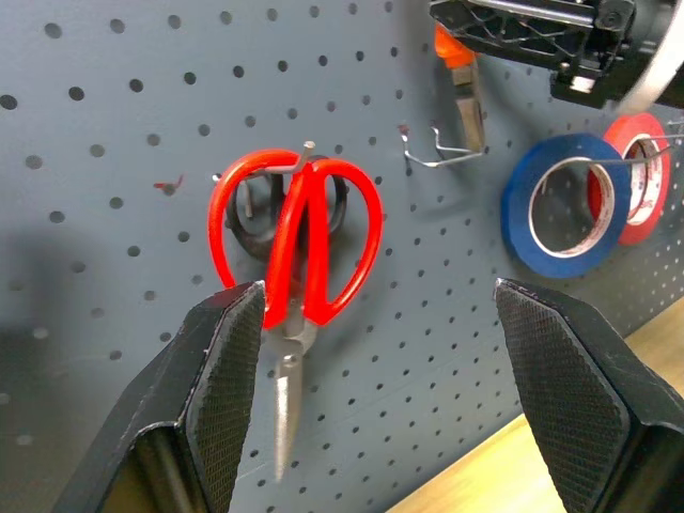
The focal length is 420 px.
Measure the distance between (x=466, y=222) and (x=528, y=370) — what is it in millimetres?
233

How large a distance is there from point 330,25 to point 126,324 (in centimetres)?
19.6

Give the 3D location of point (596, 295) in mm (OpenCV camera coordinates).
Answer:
(261, 38, 426)

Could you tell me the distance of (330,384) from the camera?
29.7cm

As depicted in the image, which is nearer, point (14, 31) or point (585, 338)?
point (585, 338)

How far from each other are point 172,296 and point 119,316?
0.028 metres

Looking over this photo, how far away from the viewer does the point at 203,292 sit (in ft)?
0.760

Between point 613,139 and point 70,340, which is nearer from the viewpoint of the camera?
point 70,340

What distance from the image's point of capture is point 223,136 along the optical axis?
0.218m

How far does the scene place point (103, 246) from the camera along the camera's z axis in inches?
8.06

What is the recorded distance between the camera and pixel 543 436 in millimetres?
83

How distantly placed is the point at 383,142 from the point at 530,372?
0.653 ft

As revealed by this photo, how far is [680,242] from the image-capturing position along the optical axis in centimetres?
49.3

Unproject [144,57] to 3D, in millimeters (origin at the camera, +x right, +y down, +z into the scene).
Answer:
(-92, -94, 193)

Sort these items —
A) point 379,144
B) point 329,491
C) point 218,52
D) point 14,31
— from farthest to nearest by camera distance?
point 329,491 > point 379,144 > point 218,52 > point 14,31

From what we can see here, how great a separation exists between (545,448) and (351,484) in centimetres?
29.1

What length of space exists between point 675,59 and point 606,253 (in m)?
0.211

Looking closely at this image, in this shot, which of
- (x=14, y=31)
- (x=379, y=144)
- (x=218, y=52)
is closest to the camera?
(x=14, y=31)

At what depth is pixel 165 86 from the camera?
7.86 inches

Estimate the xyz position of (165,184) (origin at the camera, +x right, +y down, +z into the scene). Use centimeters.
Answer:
(-8.9, -3.8, 21.0)

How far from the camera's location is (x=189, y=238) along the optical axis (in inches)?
8.73

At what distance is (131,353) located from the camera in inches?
8.82

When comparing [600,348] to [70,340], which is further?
[70,340]
